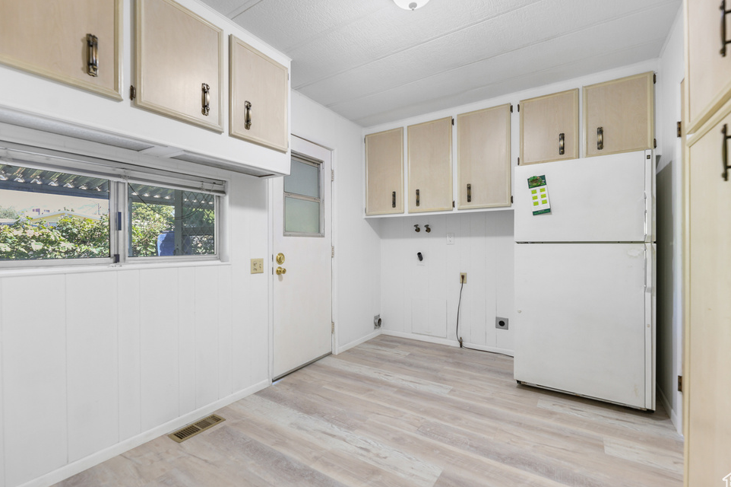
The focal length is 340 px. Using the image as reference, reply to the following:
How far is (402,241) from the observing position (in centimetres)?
394

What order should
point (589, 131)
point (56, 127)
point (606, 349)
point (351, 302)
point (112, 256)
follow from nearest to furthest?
point (56, 127), point (112, 256), point (606, 349), point (589, 131), point (351, 302)

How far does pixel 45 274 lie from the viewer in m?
1.53

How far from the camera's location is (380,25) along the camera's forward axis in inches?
80.8

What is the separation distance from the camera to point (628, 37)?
216cm

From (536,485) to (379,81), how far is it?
108 inches

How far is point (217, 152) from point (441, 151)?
7.06 feet

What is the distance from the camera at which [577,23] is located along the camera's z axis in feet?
6.65

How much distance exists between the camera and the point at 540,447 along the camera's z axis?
71.7 inches

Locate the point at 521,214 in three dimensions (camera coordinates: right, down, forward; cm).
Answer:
(114, -21, 251)

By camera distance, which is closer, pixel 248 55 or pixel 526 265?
pixel 248 55

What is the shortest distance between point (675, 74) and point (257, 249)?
2854mm

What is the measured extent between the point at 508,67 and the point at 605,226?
1320mm

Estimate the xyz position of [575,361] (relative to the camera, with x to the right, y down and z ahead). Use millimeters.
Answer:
(1408, 791, 2304)

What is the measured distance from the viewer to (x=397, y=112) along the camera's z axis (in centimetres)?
340

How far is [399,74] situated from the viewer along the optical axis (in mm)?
2646

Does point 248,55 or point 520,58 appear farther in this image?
point 520,58

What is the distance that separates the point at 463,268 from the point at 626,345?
5.18ft

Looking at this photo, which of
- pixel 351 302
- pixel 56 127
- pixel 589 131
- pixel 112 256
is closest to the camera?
pixel 56 127

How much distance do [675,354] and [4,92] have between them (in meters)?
3.36

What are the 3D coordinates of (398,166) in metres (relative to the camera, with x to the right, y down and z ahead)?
(0.34, -0.80, 3.56)

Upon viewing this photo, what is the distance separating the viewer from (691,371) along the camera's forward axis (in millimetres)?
1042

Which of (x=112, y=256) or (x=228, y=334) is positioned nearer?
(x=112, y=256)
